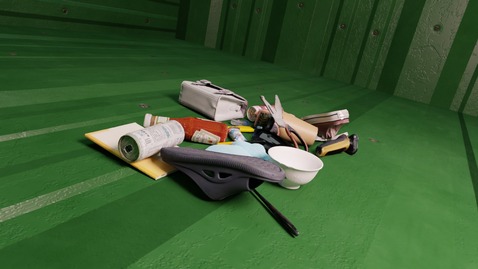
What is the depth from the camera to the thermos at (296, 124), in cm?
100.5
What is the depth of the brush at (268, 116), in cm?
109.9
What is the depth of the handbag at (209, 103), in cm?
115.0
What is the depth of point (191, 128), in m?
0.827
